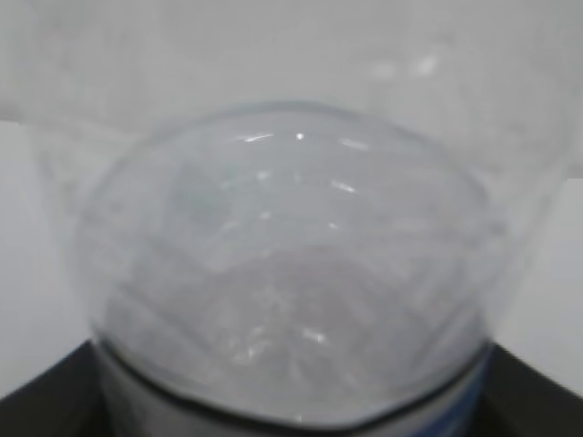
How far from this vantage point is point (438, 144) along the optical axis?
346 millimetres

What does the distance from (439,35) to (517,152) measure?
0.313 feet

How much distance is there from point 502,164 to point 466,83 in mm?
60

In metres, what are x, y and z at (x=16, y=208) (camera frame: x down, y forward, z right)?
(-0.006, 0.289, -0.156)

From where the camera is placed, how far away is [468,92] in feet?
1.06

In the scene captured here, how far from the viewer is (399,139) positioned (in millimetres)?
346

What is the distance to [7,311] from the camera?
230 mm

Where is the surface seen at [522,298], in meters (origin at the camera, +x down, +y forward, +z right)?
(0.037, 0.242, 0.107)

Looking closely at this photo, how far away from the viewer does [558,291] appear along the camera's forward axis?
0.25 meters

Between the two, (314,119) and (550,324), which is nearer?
(550,324)

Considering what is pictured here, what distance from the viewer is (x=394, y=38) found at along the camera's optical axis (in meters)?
0.31

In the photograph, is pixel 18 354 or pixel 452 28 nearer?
pixel 18 354

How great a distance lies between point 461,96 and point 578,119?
7.2cm

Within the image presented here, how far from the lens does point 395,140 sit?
0.35 meters

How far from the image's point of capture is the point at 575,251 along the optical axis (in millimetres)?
268

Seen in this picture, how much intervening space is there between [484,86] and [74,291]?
0.26 metres

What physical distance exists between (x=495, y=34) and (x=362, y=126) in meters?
0.10

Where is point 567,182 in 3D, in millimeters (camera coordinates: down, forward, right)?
(-23, 319, 171)

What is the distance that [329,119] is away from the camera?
1.144ft

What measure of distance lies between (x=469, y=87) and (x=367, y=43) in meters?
0.07

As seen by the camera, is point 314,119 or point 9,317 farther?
point 314,119
